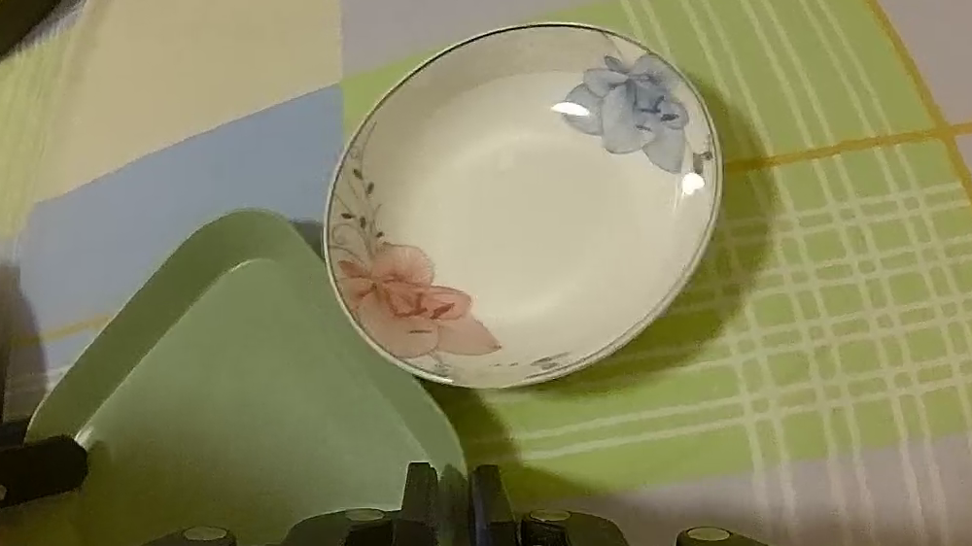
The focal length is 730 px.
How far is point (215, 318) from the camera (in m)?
0.202
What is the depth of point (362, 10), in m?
0.257
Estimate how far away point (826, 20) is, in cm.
18.2
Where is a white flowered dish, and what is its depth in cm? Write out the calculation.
Location: (520, 211)
Opposite edges: (346, 311), (701, 98)
Size in pixels = √((701 - 346)² + (311 - 98)²) = 414 px
Physical size ≈ 10.4 cm
Distance = focal length · physical size / size in pixels = 730 · 10.4 / 414 = 18.3 cm
